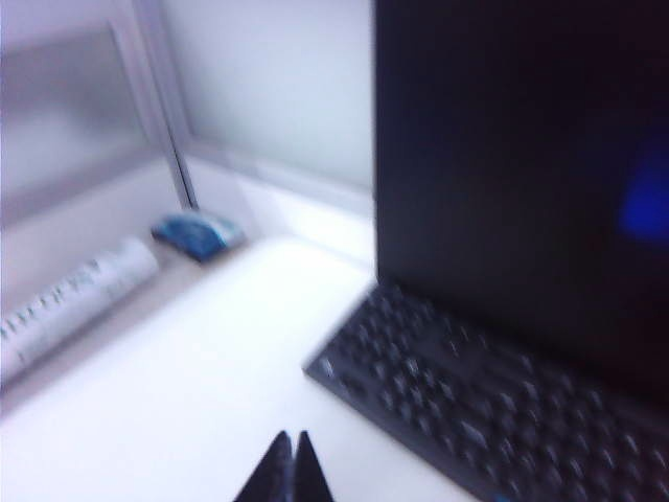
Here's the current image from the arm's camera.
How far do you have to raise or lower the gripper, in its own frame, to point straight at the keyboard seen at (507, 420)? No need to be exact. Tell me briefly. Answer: You'd move 246 millimetres down.
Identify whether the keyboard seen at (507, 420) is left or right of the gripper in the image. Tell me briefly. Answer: right
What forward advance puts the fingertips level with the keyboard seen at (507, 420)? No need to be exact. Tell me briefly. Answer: About 204 millimetres along the axis.
